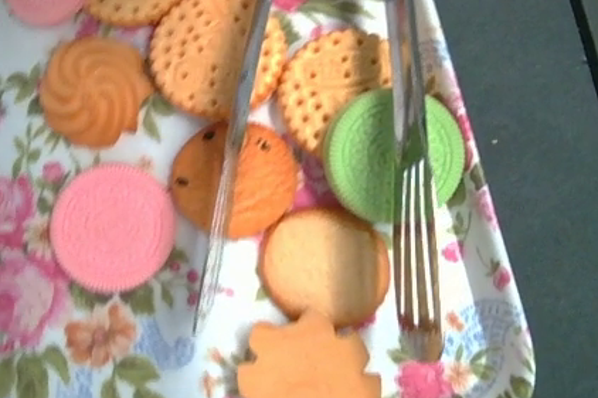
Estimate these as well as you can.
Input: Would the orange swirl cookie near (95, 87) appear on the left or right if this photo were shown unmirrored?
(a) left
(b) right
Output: a
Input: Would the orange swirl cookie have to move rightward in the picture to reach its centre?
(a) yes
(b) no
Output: a
